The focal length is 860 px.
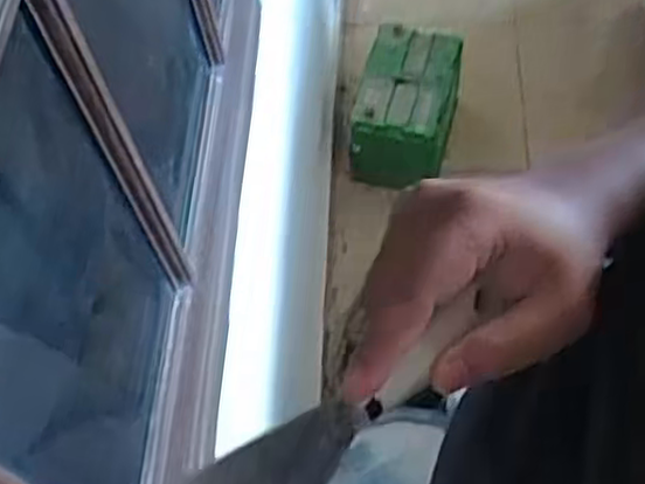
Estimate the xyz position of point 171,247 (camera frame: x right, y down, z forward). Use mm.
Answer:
(-113, 4, 656)

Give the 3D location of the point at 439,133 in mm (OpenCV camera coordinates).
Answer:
(216, -198, 1570)

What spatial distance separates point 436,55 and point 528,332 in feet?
4.249

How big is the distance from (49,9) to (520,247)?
0.263m

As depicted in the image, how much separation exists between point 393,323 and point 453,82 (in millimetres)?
1294

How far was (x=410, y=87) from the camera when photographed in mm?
1550

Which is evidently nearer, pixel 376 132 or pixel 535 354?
pixel 535 354

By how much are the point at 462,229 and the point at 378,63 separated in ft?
4.155

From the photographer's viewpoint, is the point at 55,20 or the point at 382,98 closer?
the point at 55,20

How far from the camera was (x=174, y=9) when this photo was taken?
73.7 cm

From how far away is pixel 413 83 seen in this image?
1.564 metres

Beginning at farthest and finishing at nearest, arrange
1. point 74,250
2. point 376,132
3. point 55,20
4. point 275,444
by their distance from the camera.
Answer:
1. point 376,132
2. point 74,250
3. point 55,20
4. point 275,444

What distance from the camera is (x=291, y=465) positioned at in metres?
0.314

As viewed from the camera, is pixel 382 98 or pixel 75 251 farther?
pixel 382 98

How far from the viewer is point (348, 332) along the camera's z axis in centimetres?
143.8

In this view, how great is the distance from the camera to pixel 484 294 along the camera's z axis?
347 millimetres

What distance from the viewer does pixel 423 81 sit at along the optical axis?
1558mm

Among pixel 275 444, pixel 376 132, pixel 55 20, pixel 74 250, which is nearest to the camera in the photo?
pixel 275 444

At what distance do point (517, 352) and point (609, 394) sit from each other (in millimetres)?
128

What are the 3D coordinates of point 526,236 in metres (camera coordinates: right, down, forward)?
(0.078, -0.002, 0.325)

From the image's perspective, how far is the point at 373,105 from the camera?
4.956 feet

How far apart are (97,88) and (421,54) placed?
1165mm

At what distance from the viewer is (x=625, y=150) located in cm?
40.1
